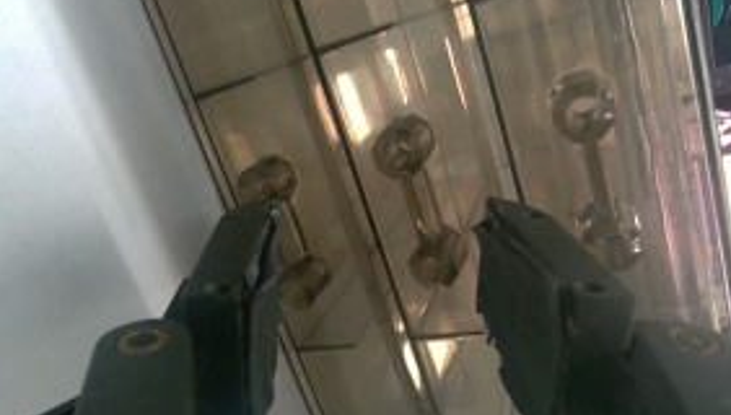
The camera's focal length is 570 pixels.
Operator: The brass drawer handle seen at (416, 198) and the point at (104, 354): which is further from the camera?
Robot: the brass drawer handle seen at (416, 198)
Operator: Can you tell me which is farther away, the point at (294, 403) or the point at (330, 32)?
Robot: the point at (294, 403)
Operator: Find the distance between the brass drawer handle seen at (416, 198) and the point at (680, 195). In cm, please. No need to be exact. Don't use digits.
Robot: five centimetres
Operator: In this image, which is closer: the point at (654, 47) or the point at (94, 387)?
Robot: the point at (94, 387)
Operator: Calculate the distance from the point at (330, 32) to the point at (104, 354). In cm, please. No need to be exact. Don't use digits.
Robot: eight centimetres
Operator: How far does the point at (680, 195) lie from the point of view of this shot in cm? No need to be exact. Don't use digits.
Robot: ten centimetres
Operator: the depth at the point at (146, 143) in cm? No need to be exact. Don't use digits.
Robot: twelve centimetres
